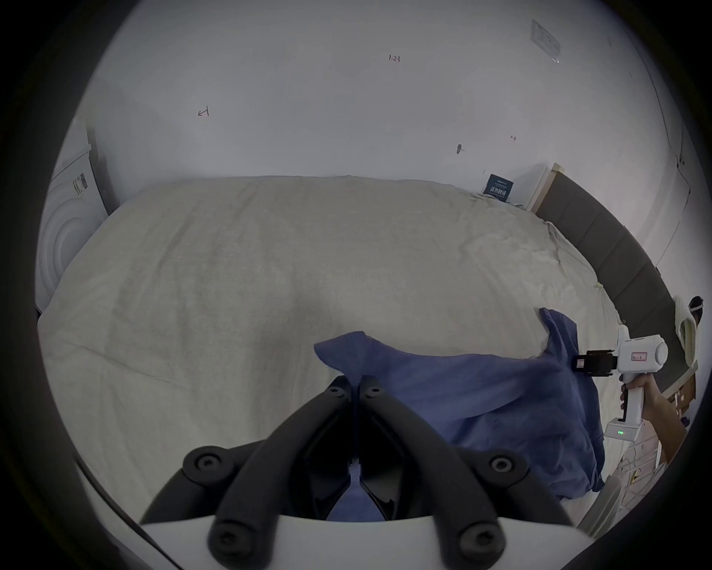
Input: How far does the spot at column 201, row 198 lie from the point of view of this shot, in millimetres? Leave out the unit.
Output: 480
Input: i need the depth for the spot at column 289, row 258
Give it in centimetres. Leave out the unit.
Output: 35.7
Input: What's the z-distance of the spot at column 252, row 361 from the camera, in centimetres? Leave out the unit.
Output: 22.9
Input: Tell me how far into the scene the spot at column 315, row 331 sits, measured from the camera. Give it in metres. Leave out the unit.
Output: 0.272
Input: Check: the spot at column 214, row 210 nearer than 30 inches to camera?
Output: yes
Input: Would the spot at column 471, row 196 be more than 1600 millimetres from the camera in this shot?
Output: no
